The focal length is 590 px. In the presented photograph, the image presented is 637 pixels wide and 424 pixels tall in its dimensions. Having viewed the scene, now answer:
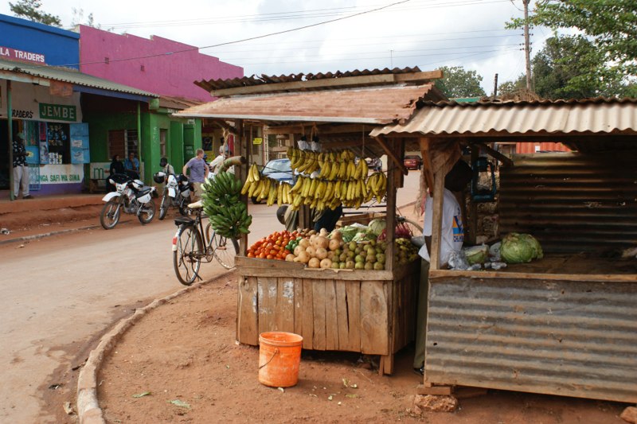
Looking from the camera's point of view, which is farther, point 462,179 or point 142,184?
point 142,184

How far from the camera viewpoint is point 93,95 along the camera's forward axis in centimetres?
2019

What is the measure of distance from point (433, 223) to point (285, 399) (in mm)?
2022

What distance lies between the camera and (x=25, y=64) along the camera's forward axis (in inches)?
701

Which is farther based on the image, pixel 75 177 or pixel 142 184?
pixel 75 177

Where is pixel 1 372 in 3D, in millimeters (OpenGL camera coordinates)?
(-2990, -1516, -5547)

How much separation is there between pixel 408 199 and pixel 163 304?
667 inches

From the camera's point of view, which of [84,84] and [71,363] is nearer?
[71,363]

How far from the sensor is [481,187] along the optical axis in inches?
335

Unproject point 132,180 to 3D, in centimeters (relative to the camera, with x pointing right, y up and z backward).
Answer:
(-533, 91, -1686)

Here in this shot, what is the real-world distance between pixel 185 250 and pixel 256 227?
19.1 ft

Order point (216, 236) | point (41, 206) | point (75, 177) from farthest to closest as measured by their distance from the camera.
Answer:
point (75, 177) > point (41, 206) > point (216, 236)

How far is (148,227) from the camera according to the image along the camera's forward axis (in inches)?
617

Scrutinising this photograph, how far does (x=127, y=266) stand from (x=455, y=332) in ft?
22.8

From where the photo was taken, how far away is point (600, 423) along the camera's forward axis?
4.59 metres

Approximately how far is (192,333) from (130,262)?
4.33m

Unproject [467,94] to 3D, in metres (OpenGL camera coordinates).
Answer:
(18.98, 14.98, -74.81)

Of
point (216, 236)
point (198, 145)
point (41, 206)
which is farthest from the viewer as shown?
point (198, 145)

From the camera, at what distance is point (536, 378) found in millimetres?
4844

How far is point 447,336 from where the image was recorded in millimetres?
5074

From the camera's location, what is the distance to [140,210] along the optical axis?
15875 millimetres

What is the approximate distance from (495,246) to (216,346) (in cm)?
321

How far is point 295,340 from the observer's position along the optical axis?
5539 millimetres
